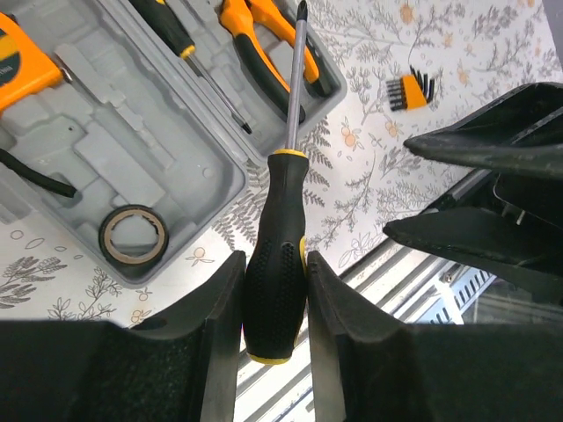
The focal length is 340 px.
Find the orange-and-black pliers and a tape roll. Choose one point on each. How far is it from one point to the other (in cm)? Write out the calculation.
Orange-and-black pliers: at (239, 17), depth ≈ 26.0 cm
Tape roll: at (116, 258), depth ≈ 22.8 cm
Offset in the image plane ≈ 19.8 cm
Depth offset = 26.0 - 22.8 = 3.2 cm
Distance = sqrt(offset in the image plane^2 + depth offset^2) = sqrt(19.8^2 + 3.2^2) = 20.1 cm
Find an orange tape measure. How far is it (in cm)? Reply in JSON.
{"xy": [28, 70], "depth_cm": 20.2}
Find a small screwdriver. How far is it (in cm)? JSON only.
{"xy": [180, 39], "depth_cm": 24.4}
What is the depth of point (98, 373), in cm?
3.2
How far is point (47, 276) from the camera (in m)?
0.226
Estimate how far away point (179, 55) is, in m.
0.245
